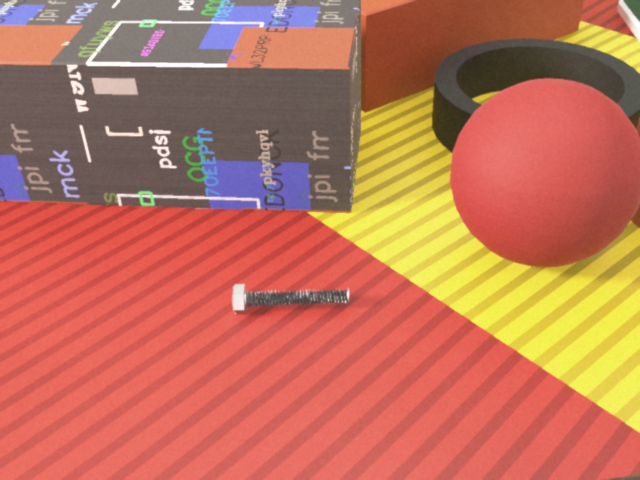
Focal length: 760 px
- the bolt seen at (283,298) depth from viewpoint (metres): 0.265
- sensor-to-surface at (632,98) distance (metres): 0.335
- the ball seen at (547,173) depth (from camera) (metres): 0.239
- nearer item, the surface at (176,342) vs the surface at (421,16): surface at (176,342)
- distance camera to the surface at (300,230) (metres): 0.306
- sensor-to-surface at (69,77) distance (metres): 0.288
- the ball seen at (547,173) / the surface at (632,98) distance (metres): 0.123
